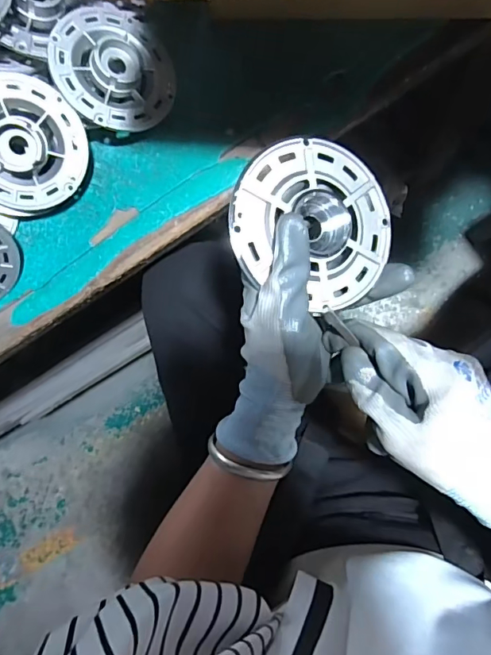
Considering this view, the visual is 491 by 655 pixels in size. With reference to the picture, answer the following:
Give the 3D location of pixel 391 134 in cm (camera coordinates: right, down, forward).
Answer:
(27.6, -36.5, 86.4)

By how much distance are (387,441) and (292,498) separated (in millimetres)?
202

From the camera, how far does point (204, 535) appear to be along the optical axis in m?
0.313

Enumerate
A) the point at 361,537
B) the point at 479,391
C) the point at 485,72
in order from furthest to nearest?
the point at 485,72, the point at 361,537, the point at 479,391

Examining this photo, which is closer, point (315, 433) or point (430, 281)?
point (315, 433)

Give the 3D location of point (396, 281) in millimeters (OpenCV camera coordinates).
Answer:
(98, -30, 297)

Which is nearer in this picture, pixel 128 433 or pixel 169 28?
pixel 169 28

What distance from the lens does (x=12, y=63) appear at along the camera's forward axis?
416mm

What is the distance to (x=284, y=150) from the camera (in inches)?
11.26

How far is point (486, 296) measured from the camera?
1.019 m

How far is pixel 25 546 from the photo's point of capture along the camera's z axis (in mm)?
1222

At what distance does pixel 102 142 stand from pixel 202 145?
10.3cm

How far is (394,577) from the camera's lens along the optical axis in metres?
0.313

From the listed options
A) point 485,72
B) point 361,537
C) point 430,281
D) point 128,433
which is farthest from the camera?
point 128,433

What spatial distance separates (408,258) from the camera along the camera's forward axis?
3.658 ft

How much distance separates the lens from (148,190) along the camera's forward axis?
450 millimetres

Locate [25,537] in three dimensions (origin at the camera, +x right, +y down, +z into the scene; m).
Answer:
(-0.564, 0.537, 1.223)

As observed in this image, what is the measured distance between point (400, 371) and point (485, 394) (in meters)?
0.046

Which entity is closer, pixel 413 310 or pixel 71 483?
pixel 413 310

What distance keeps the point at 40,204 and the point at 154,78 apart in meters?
0.161

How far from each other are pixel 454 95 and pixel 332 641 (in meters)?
0.926

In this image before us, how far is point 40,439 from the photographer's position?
1229 mm

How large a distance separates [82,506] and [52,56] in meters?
1.095
